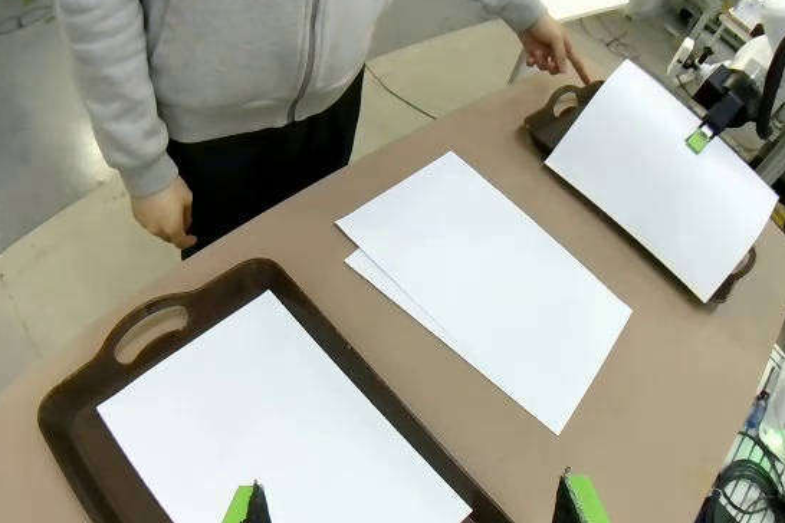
**Out of the paper at pixel (250,403) and the white sheet at pixel (529,316), which one is the farther away?**
The white sheet

**How long is the white sheet at pixel (529,316), measured along its longest visible side?**
0.326 m

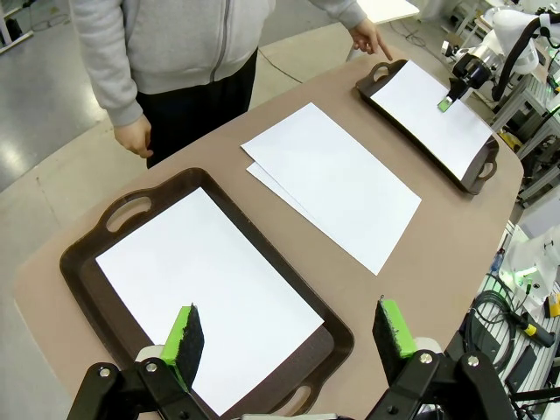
**Out of the white sheet at pixel (359,203) and the tray at pixel (483,168), which one is the farther away?**
The tray

